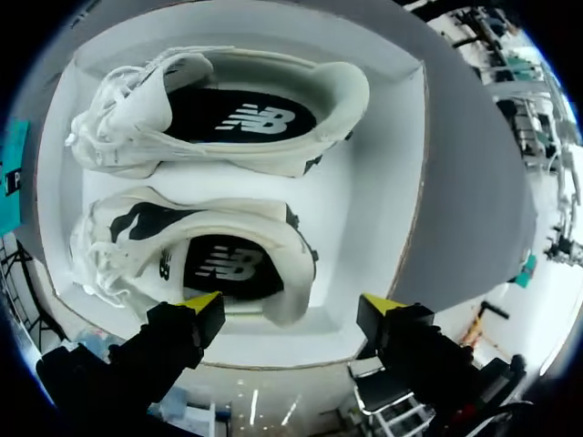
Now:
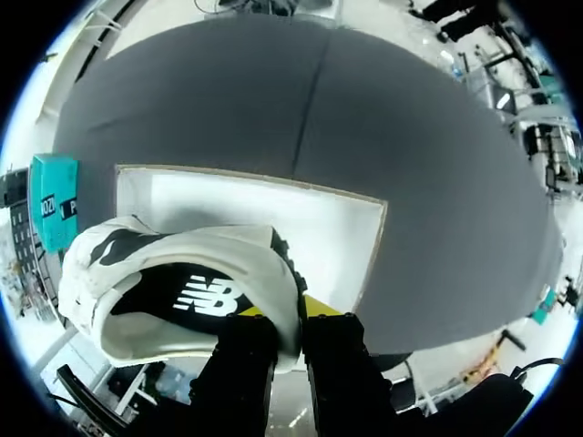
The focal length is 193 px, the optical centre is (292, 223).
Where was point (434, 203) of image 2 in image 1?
[435, 118]
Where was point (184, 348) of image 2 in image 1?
moved
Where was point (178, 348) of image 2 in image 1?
moved
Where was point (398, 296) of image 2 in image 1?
[419, 230]
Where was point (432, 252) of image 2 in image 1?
[444, 174]
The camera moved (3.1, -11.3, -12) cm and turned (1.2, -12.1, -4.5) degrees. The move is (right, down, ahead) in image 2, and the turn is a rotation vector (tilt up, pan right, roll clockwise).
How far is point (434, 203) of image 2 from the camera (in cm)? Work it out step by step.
Match in image 1: (435, 118)
Lens distortion: too large to triangulate
Depth by eye ≈ 28.5 cm
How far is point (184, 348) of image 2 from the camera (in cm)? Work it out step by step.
Match in image 1: it moved, so can't triangulate
Depth by eye ≈ 9.1 cm
